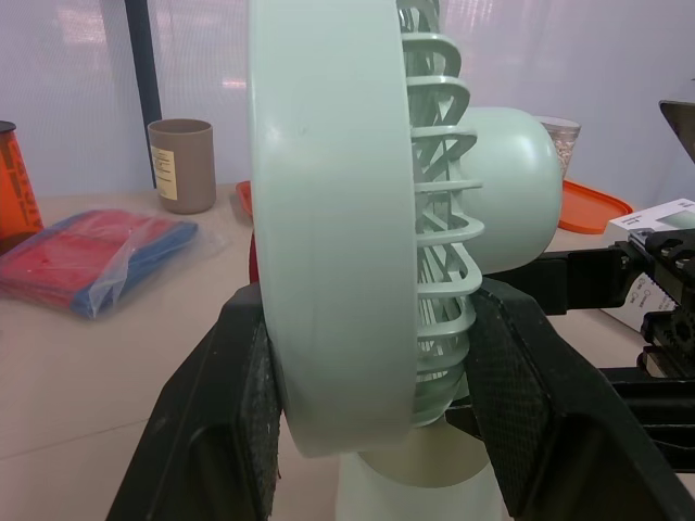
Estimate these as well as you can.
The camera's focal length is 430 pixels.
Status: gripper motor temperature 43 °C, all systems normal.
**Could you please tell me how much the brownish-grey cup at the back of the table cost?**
Sorry, the photo can't show that.

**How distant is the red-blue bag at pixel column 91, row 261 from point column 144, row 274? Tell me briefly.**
About 42mm, straight-line.

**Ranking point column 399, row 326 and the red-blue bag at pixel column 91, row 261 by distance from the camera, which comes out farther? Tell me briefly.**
The red-blue bag at pixel column 91, row 261.

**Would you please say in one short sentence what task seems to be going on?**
The gripper seems to be grasping or moving a pale green fan-like object.

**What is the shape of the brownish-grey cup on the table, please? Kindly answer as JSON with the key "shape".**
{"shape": "cylindrical"}

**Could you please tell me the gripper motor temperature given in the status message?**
43 °C

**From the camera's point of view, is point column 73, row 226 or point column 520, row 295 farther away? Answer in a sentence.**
That's point column 73, row 226.

